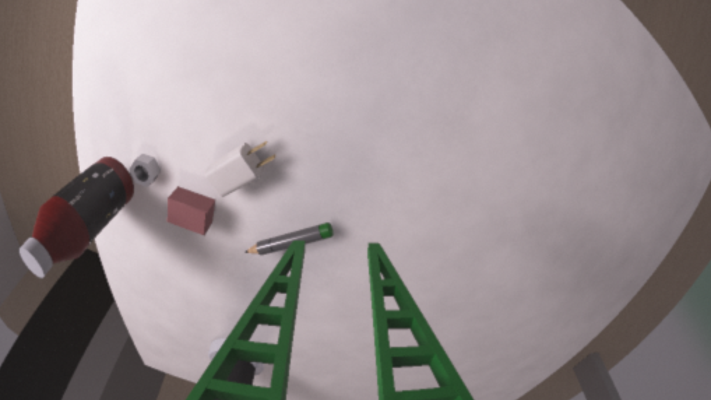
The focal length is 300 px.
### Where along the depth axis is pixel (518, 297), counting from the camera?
35.0 cm

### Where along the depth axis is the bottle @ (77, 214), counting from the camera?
16.6 cm

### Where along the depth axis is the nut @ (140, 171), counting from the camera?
23.0 cm

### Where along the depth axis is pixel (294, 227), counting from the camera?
27.3 cm

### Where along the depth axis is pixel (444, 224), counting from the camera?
27.8 cm

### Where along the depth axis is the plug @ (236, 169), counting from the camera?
21.6 cm

